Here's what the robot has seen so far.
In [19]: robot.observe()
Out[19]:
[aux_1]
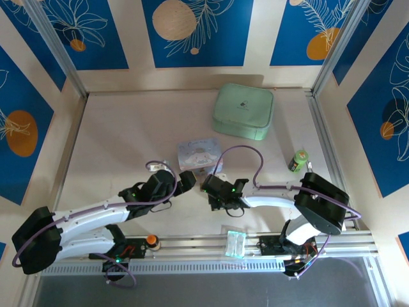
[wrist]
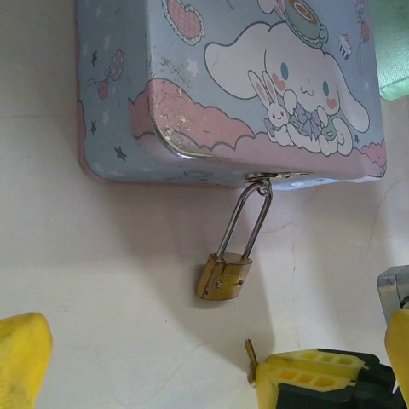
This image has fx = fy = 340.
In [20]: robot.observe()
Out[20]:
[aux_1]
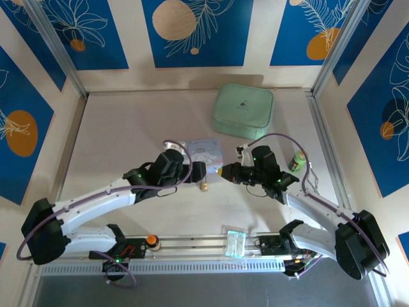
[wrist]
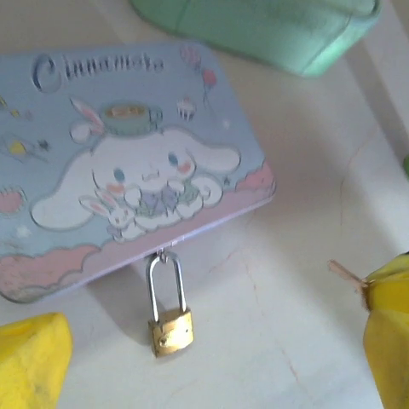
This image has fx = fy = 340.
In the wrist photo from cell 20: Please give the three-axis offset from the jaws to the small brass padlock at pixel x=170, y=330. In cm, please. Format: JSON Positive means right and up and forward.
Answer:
{"right_cm": -3.0, "up_cm": -10.2, "forward_cm": 9.6}
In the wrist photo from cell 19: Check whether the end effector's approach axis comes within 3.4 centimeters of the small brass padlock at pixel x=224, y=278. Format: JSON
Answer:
{"answer": false}
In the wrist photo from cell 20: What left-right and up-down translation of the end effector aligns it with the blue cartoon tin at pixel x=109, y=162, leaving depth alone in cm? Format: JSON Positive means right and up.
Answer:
{"right_cm": -5.9, "up_cm": 1.2}
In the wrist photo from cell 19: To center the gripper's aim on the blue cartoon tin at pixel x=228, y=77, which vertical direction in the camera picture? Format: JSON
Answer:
{"answer": "up"}
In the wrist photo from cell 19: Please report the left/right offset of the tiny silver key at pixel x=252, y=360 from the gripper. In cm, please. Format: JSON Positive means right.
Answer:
{"right_cm": 2.5}
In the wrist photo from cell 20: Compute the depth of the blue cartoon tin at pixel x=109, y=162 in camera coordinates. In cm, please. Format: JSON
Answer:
{"answer_cm": 18.5}
